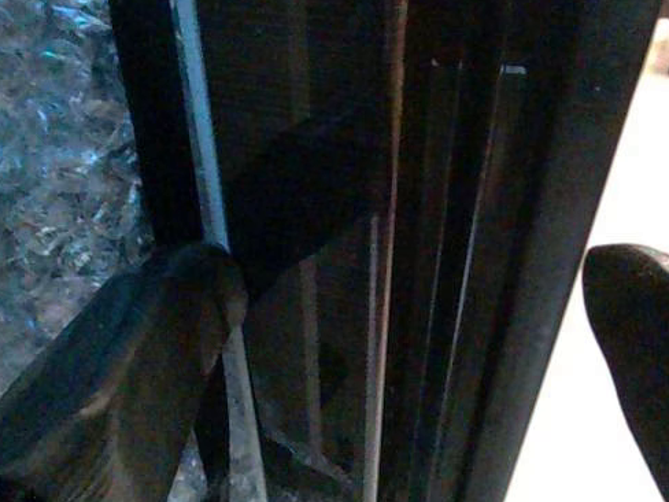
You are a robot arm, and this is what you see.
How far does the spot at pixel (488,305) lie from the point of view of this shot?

11.1 centimetres

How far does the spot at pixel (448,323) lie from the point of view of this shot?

11.7 centimetres

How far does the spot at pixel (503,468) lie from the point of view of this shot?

13.9 centimetres

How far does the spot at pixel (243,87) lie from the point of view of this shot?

8.3 centimetres

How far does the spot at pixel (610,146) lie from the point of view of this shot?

8.7 centimetres

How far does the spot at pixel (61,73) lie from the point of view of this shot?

8.4 centimetres

